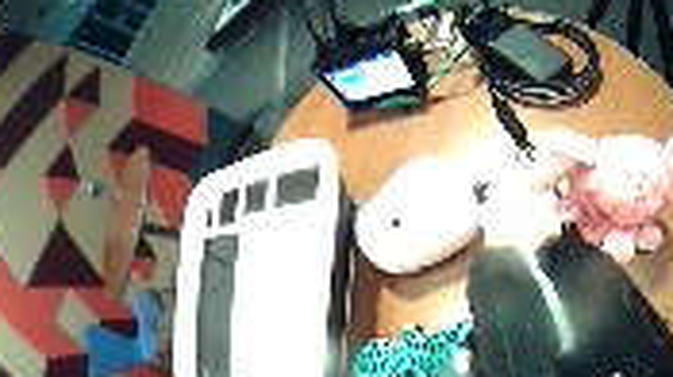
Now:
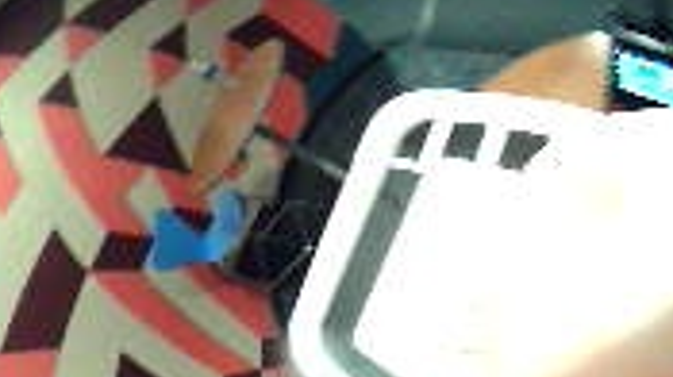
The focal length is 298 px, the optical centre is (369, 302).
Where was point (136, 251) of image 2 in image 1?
[77, 370]
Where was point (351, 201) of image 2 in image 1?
[187, 275]
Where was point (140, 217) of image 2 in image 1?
[72, 337]
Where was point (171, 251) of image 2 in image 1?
[107, 362]
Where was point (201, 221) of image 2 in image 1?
[127, 326]
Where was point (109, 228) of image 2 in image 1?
[47, 354]
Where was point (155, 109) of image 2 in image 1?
[62, 232]
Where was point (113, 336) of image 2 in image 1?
out of view
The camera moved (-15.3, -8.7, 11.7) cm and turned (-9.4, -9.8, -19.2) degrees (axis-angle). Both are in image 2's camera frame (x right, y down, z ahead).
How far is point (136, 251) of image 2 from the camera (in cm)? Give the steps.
In image 1: (77, 370)
Lens distortion: too large to triangulate
Depth: about 168.5 cm
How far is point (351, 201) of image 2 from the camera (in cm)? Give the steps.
In image 1: (187, 275)
Lens distortion: too large to triangulate
Depth: about 35.9 cm
